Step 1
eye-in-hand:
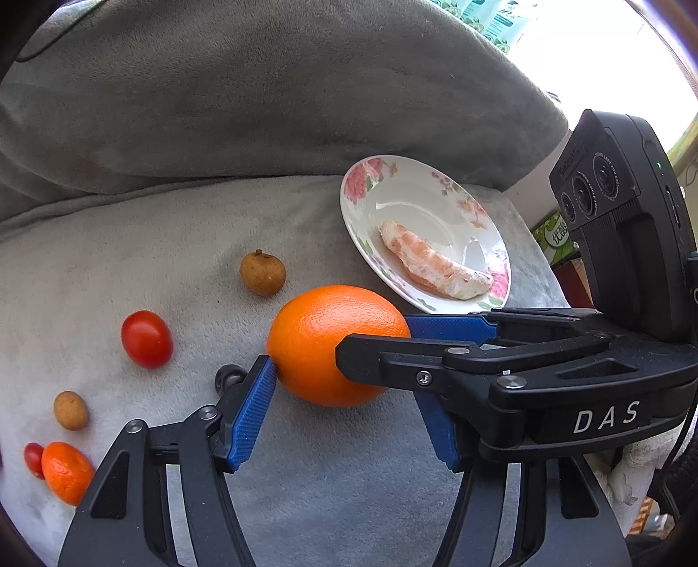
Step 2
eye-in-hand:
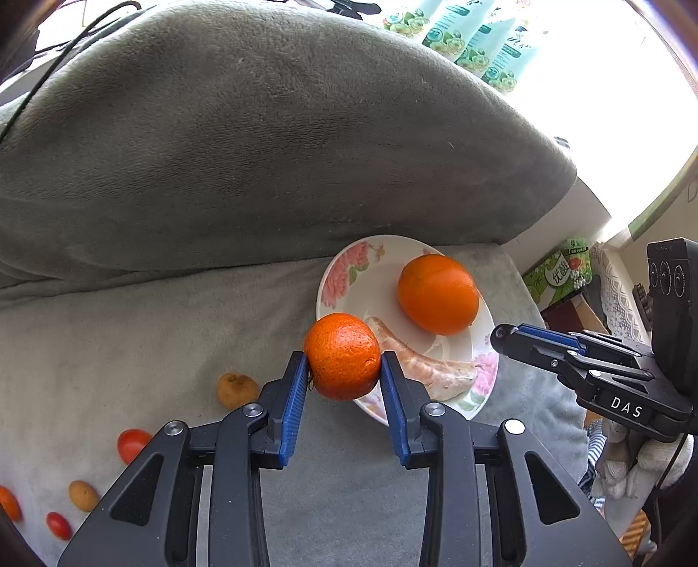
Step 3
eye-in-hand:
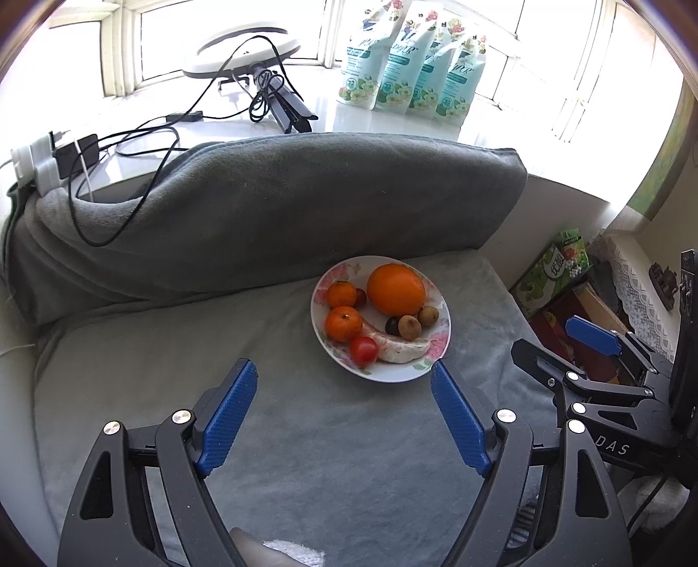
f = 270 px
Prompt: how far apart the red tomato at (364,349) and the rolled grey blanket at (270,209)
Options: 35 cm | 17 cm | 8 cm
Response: 17 cm

